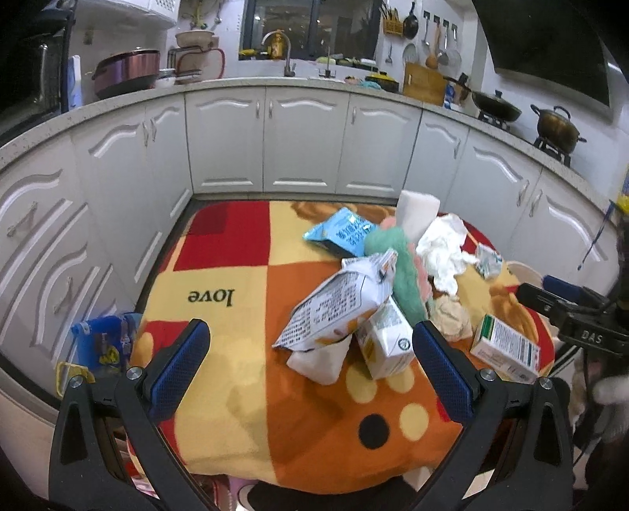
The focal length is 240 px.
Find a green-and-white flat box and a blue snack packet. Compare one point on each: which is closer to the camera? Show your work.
Green-and-white flat box: at (505, 350), depth ≈ 18.9 cm
Blue snack packet: at (342, 232), depth ≈ 30.9 cm
Depths: 18.9 < 30.9
Closer: green-and-white flat box
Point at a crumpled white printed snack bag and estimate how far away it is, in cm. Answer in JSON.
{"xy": [333, 310], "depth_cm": 15.5}
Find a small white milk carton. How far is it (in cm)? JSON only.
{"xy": [387, 346], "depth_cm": 17.2}
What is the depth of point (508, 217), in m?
0.685
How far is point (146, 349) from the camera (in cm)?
19.1
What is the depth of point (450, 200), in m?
1.044
